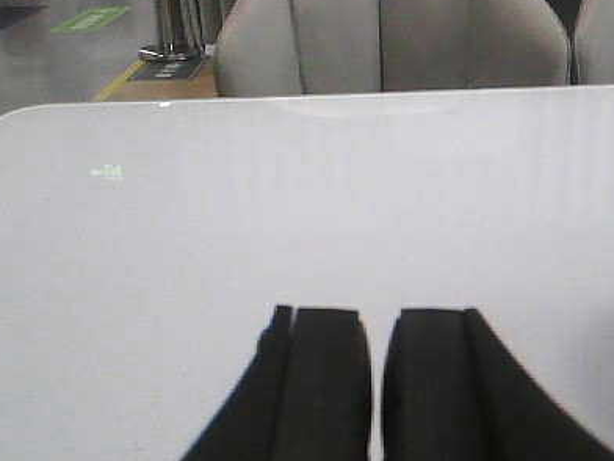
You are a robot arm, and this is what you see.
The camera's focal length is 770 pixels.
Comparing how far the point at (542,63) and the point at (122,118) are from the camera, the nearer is the point at (122,118).
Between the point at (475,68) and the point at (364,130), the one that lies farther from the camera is the point at (475,68).
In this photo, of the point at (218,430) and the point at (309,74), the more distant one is the point at (309,74).
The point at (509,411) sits 3.5 inches from the camera.
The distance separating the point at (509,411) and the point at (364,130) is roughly 27.0 inches.
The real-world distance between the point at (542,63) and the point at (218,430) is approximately 40.2 inches.
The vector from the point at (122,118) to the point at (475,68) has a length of 20.4 inches.
